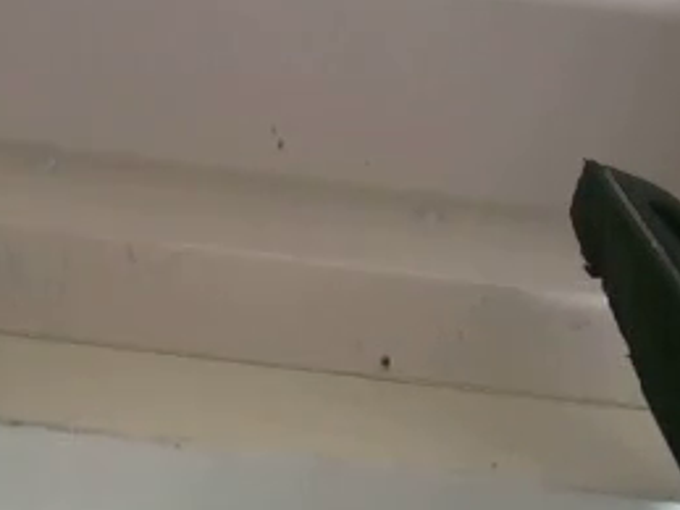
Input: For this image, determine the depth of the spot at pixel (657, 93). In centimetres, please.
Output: 29.2
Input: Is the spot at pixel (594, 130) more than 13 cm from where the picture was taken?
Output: yes
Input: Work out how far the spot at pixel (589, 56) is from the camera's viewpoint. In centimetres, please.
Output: 28.6
